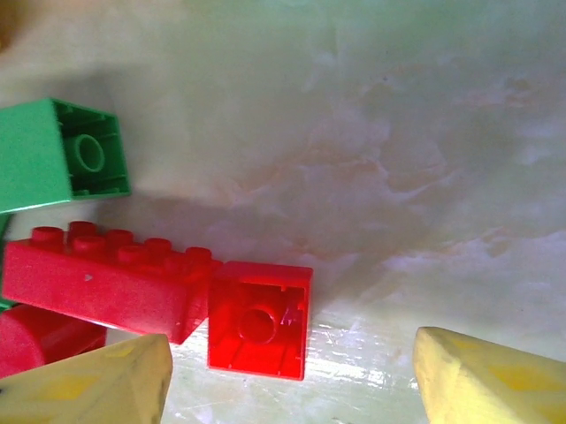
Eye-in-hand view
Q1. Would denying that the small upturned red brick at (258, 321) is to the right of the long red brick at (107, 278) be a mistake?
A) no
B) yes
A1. B

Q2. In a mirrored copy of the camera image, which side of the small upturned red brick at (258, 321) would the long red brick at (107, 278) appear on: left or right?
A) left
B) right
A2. B

